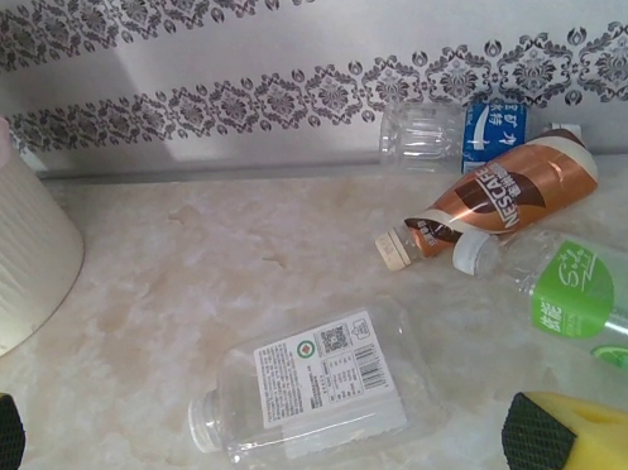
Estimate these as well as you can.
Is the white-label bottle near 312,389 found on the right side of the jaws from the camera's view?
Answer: Yes.
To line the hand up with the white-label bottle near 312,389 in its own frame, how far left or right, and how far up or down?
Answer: Right 32 millimetres; down 156 millimetres.
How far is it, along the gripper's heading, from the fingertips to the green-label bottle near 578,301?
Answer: 170 millimetres.
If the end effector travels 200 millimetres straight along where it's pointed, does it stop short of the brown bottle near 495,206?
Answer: Yes.
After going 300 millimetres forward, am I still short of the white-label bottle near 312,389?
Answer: No.
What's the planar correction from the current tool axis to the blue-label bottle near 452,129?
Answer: Right 163 millimetres; down 33 millimetres.
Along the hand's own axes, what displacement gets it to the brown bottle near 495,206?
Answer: Right 172 millimetres; down 70 millimetres; forward 265 millimetres.
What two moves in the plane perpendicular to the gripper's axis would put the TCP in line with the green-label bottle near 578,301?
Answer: Right 184 millimetres; down 89 millimetres.
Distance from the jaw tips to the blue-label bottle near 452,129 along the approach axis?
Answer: 346 millimetres.
